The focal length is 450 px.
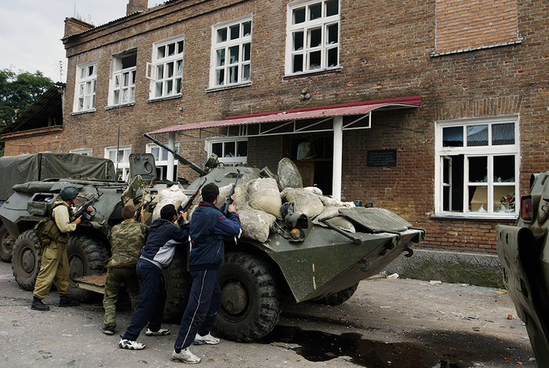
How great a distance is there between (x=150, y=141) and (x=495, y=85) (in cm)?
1005

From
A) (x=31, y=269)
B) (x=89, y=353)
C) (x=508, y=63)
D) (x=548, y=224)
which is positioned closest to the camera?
(x=548, y=224)

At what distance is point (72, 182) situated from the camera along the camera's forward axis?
24.5 ft

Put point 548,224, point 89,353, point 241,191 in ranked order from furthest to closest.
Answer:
point 241,191 > point 89,353 > point 548,224

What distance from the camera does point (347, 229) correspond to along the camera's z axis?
4406 mm

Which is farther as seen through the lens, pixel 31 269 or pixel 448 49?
pixel 448 49

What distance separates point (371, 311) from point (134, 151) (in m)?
10.8

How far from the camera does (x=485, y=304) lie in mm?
6590

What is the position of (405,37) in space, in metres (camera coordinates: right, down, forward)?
(2.72, -3.06, 9.44)

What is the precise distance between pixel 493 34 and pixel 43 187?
8.50m

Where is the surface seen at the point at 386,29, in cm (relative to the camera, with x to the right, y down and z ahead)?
(240, -332, 972)

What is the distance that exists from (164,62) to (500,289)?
11356 mm

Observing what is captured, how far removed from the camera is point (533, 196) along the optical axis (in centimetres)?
289

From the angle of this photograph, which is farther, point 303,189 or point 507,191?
point 507,191

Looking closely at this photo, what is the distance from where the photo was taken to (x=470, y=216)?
8398 mm

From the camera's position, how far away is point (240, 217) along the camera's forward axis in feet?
15.2

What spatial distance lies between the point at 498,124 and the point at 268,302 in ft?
20.5

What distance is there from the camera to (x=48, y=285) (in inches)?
221

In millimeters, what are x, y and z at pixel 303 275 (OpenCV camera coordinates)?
(270, 865, 4266)

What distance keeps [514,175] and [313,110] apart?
4184mm

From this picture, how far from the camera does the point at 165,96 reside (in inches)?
553

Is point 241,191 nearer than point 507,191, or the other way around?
point 241,191

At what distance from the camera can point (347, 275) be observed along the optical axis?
4.52 meters
